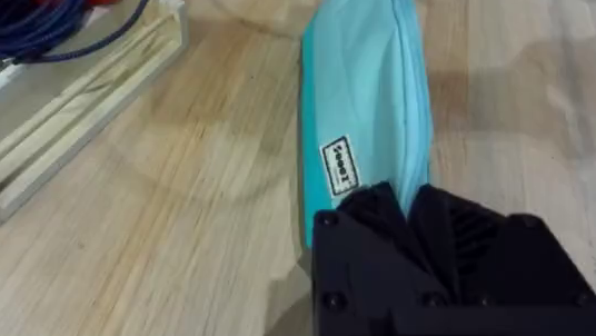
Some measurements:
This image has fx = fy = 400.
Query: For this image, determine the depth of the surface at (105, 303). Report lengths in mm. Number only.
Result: 215
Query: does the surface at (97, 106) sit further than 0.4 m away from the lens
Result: no
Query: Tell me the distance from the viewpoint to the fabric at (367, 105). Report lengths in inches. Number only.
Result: 8.5
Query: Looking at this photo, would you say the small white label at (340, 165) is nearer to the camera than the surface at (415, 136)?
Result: no
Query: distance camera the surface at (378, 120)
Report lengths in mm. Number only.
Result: 209
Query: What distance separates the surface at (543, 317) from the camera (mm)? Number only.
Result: 88
